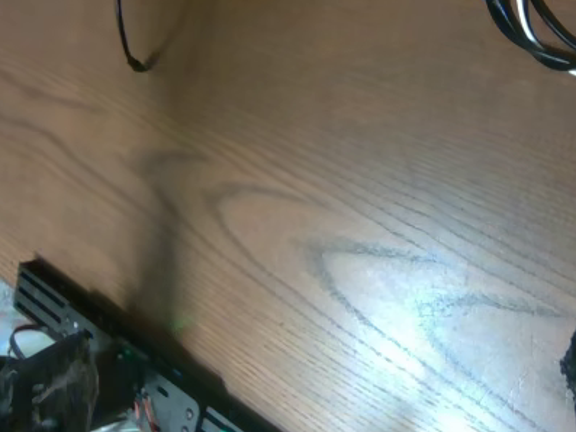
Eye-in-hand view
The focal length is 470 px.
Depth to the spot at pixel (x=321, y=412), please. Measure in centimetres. 38.8cm from the camera.
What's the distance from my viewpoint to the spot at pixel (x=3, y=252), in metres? That's 0.621m.
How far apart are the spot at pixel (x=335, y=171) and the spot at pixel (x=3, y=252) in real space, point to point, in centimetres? Just about 48.4cm.
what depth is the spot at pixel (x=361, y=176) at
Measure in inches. The camera is 13.7in from the spot at pixel (x=361, y=176).
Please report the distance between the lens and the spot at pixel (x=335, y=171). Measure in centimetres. I'd estimate 35.8cm.
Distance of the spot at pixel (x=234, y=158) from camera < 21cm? no
